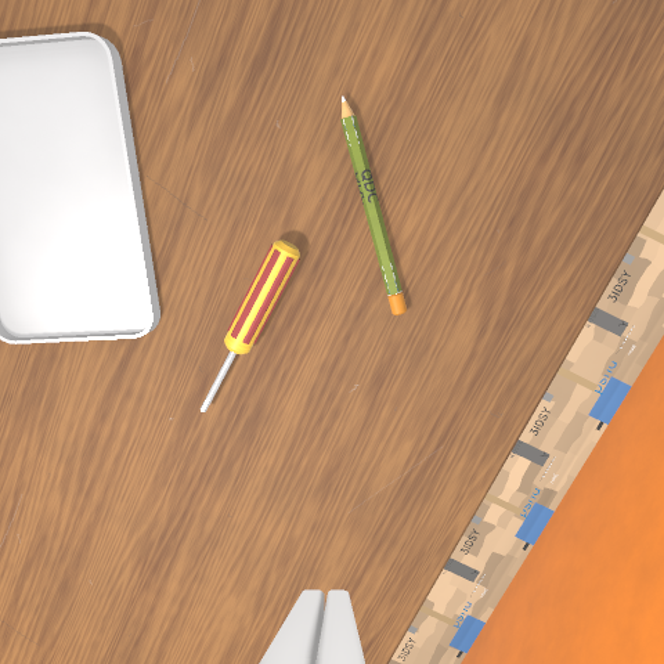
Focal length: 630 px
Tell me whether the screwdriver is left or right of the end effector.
left
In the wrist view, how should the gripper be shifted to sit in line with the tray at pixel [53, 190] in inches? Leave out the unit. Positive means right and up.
(-8.0, +2.4)
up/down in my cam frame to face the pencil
up
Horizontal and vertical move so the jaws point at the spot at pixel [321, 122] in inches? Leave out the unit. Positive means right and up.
(-1.3, +3.9)
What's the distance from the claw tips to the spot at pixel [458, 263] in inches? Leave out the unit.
12.0
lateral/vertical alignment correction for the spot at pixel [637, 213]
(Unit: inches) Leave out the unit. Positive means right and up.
(+6.0, +1.9)
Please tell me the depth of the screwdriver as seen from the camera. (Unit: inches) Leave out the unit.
15.0
